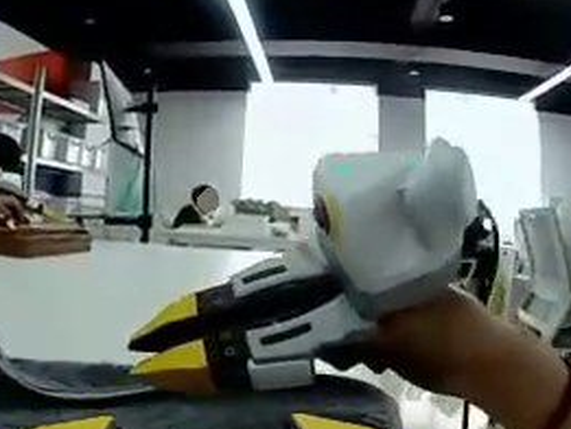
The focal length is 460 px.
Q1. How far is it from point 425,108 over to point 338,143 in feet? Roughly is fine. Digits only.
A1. 4

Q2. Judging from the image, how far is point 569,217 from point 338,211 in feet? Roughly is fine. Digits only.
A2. 6

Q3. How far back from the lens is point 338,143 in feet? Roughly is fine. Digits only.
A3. 20

